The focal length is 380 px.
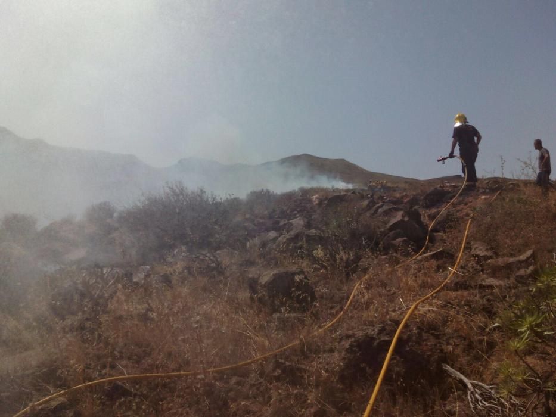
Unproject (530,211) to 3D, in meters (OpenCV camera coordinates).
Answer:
(3.85, 0.05, 5.89)

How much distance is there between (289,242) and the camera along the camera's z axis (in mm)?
6613

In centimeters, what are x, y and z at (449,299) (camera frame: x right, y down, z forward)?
(173, 92, 388)

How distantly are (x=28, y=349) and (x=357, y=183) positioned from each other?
50.3 ft

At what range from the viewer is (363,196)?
9.08 metres

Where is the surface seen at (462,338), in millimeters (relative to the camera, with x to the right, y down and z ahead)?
(1567, 1108, 3275)

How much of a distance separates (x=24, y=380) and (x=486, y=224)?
239 inches

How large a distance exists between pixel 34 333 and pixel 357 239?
461cm

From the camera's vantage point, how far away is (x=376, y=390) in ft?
8.83

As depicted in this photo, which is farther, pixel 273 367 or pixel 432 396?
pixel 273 367

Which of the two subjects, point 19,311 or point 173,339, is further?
point 19,311

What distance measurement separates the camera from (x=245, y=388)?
3197 millimetres

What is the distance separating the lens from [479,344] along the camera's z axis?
3.17m

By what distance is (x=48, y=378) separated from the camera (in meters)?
3.47

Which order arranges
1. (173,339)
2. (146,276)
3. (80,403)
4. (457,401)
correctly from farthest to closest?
(146,276) → (173,339) → (80,403) → (457,401)

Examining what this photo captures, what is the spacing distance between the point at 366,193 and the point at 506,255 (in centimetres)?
523

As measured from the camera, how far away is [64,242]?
823cm

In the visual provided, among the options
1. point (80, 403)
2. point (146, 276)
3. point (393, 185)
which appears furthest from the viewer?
point (393, 185)

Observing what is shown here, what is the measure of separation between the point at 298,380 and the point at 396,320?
1080 millimetres

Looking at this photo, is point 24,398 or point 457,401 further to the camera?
point 24,398

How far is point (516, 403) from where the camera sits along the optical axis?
7.45 feet

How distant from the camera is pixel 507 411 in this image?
227 centimetres

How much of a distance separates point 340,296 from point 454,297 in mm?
1291
